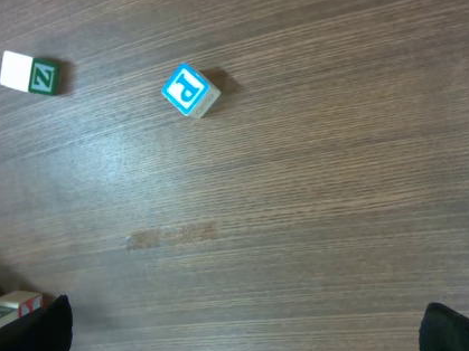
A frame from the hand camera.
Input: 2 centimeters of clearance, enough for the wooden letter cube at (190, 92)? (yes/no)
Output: No.
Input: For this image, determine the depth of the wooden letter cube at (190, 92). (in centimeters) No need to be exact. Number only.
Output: 27
